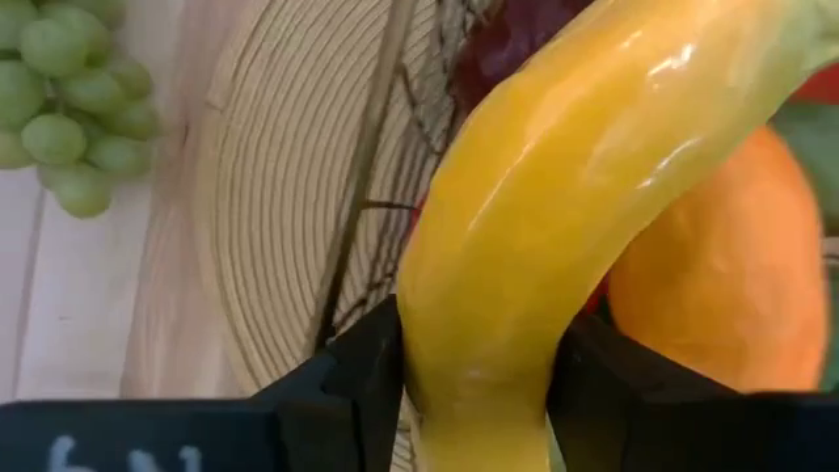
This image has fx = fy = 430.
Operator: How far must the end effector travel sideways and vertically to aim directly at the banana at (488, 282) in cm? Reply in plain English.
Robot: Lining the jaws up with the banana at (488, 282) requires a translation of 0.2 centimetres right and 2.0 centimetres up.
